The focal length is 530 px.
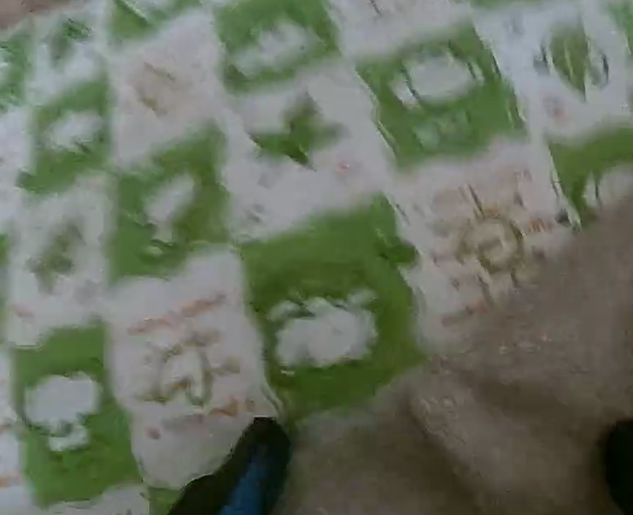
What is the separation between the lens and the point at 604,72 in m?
0.12

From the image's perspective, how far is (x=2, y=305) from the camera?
129mm

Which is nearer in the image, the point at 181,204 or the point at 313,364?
the point at 313,364

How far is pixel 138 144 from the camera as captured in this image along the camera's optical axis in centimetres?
14.5

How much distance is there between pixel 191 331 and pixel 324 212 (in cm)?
3.8

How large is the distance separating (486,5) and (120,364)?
0.14 m

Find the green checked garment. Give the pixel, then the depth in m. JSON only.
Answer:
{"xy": [254, 157], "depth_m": 0.129}

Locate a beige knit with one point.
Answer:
(630, 328)

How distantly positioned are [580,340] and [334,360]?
0.05m

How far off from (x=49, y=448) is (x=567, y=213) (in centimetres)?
12.6

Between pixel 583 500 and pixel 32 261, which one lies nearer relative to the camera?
pixel 583 500

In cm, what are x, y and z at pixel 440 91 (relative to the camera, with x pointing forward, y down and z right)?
(12.5, -4.2, 2.9)

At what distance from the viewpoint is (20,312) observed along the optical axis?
0.13m

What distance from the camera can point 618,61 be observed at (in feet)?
0.38

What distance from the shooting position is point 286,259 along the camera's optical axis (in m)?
0.11

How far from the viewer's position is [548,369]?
8.9cm

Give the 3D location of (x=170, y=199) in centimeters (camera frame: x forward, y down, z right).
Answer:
(13.0, -1.4, -3.7)

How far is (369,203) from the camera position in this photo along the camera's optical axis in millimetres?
114

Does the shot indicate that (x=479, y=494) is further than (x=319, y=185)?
No
